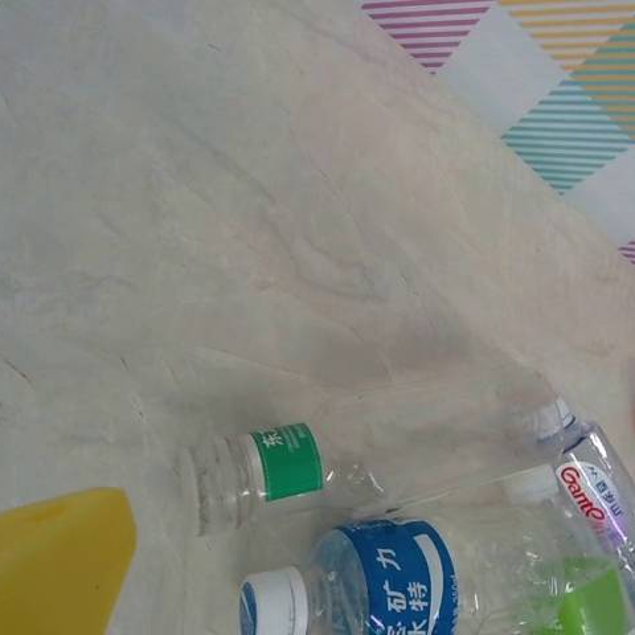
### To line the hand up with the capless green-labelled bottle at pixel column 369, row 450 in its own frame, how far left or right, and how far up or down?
left: 1.1 centimetres, down: 13.3 centimetres

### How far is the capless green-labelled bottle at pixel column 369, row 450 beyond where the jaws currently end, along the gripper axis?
17.5 centimetres

